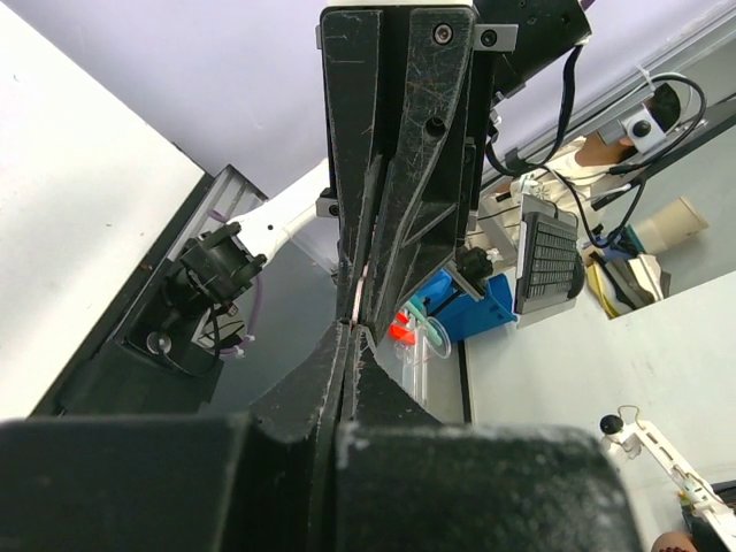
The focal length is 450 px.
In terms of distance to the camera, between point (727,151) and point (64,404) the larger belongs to point (727,151).
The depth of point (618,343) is 235 cm.
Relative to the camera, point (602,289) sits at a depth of 259 cm.
